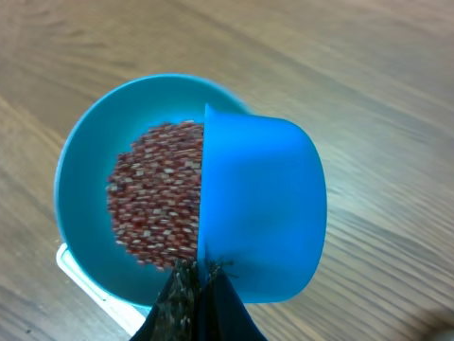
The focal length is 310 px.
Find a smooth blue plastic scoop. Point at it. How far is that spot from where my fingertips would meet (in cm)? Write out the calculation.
Where the fingertips would meet: at (205, 281), depth: about 9.5 cm
Smooth blue plastic scoop: at (262, 224), depth: about 10.1 cm
Ahead = object depth - fingertip depth = 10.1 - 9.5 = 0.6 cm
Right of the fingertips: about 1.9 cm
Down from the fingertips: about -1.7 cm
Distance = sqrt(ahead^2 + right^2 + down^2) = sqrt(0.6^2 + 1.9^2 + (-1.7)^2) = 2.6 cm
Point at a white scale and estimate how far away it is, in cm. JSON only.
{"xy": [130, 315], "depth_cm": 30.0}
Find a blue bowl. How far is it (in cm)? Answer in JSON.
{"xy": [159, 98], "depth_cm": 25.6}
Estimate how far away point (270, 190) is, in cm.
10.4
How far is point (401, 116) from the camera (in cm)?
29.2
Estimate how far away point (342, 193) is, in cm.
29.3
